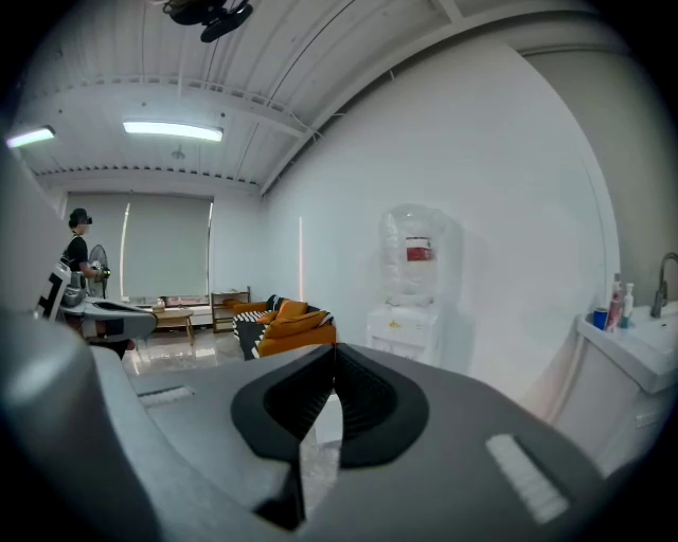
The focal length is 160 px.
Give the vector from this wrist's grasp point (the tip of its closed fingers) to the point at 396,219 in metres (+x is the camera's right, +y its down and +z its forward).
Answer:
(0.296, -0.273, 0.617)

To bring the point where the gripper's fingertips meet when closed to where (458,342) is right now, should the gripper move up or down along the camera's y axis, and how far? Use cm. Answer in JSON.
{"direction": "down", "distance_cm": 37.3}

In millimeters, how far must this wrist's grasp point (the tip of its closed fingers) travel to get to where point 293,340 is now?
1275

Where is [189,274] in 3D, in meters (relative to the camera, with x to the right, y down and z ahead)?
(-2.791, 0.174, 2.419)

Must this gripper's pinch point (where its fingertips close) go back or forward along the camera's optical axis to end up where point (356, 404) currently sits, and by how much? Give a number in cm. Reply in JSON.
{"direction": "back", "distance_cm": 3.0}

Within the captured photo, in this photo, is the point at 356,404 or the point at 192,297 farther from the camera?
the point at 192,297

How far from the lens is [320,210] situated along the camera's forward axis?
169.0cm

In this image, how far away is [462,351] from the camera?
0.69 m

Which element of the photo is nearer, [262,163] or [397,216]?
[397,216]

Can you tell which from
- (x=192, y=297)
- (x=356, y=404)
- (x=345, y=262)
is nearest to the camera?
(x=356, y=404)

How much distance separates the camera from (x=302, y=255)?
6.446 ft

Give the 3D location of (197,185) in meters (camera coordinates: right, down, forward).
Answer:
(-2.740, -1.583, 2.391)

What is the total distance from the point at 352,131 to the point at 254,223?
2.59m

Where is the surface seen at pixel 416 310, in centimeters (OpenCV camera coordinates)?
(37.7, 21.1, 68.9)

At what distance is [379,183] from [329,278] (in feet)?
3.15

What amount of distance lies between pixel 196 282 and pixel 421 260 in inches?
140.35

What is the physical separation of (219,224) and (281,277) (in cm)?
174.2

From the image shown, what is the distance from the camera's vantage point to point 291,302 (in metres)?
1.89

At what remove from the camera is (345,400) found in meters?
0.09

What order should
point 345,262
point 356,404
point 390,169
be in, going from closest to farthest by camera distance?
point 356,404 < point 390,169 < point 345,262

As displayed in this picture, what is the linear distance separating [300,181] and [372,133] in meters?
1.21

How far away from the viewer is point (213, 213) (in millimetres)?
2620

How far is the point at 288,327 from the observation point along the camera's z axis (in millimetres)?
1197

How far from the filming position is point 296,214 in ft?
6.95

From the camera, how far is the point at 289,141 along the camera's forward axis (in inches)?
78.36

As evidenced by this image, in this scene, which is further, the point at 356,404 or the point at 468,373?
the point at 468,373

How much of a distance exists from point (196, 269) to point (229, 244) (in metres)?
0.82
